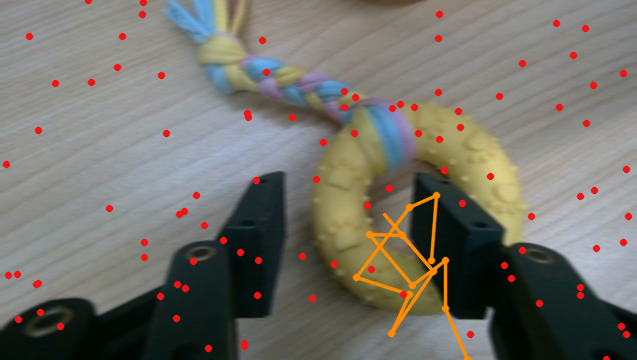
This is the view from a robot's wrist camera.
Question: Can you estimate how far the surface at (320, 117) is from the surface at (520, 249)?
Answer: 0.085 metres

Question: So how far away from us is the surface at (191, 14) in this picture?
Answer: 0.139 metres

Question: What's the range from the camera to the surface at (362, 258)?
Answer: 0.086 metres

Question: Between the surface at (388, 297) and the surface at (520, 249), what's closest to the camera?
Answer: The surface at (520, 249)

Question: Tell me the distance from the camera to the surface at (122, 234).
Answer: 0.122 metres

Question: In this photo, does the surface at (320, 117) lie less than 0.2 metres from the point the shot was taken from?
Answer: Yes

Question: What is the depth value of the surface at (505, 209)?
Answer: 0.088 metres

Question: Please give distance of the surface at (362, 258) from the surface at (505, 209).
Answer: 0.041 metres

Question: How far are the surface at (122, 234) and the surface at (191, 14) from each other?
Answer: 0.095 metres

